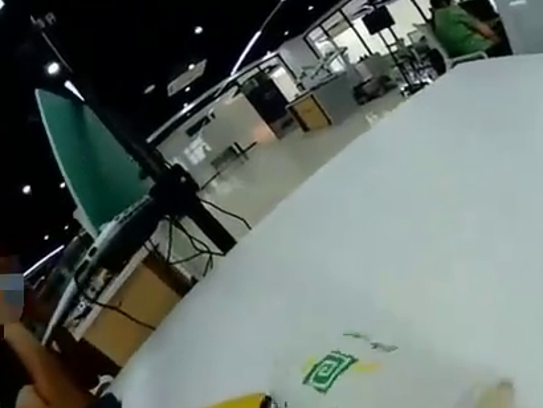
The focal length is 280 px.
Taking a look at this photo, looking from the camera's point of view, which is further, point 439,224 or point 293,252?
point 293,252

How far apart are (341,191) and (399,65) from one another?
4551 millimetres

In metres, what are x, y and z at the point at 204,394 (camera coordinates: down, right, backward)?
(0.161, -0.065, -0.198)

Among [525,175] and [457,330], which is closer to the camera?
[457,330]

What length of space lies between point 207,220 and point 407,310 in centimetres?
40.8

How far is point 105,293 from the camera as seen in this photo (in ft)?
5.020

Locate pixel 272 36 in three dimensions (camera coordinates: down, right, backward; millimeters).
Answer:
(-3713, -110, -5330)

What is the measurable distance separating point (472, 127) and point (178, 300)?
178.6 cm

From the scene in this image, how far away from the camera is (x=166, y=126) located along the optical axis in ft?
18.665

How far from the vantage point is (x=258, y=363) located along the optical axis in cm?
19.2

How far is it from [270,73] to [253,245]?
245.42 inches

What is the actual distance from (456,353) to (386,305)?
0.206 feet

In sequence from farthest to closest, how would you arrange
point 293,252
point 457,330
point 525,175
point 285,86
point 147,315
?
point 285,86 > point 147,315 > point 293,252 > point 525,175 > point 457,330

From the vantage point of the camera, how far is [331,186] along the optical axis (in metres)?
0.389

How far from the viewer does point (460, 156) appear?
246 mm

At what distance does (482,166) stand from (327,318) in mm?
204

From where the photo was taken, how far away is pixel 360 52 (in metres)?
4.641

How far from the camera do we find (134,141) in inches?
17.35

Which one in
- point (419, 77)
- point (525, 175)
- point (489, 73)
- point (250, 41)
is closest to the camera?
point (525, 175)

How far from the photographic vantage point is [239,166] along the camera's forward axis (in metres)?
5.672

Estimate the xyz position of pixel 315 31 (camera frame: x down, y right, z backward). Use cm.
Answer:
(-373.7, 77.3, -506.0)

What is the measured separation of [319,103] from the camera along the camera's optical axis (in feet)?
14.110

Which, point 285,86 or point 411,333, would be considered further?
point 285,86
